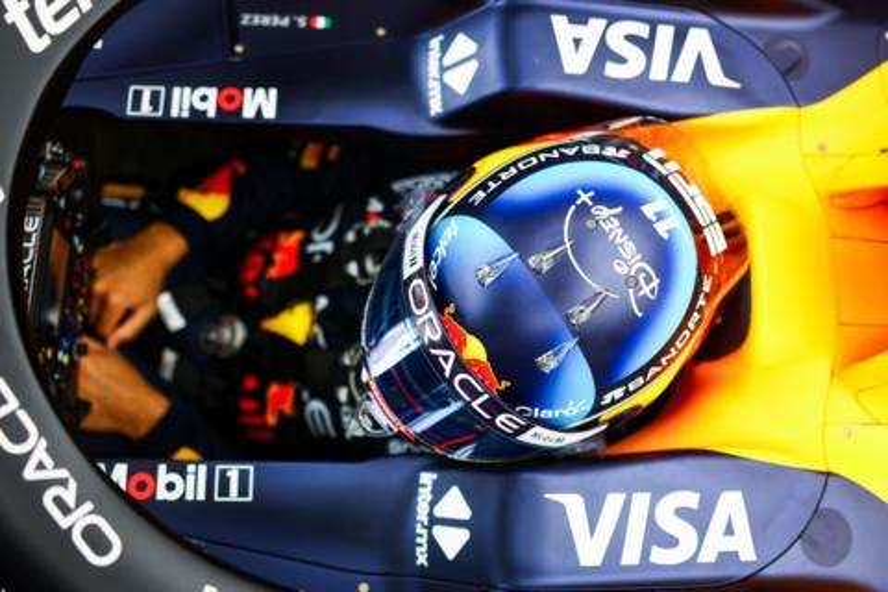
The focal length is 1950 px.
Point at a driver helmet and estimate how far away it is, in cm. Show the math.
Pixel: (548, 295)
Endpoints: (374, 417), (707, 180)
Size in pixels = √((707 − 374)² + (417 − 180)²) = 409 px
Real size ≈ 31.0 cm
Depth = focal length × real size / size in pixels = 1950 × 31.0 / 409 = 147.8 cm
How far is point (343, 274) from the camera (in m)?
1.755
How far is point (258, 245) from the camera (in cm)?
188.3
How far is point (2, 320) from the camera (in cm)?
132.9
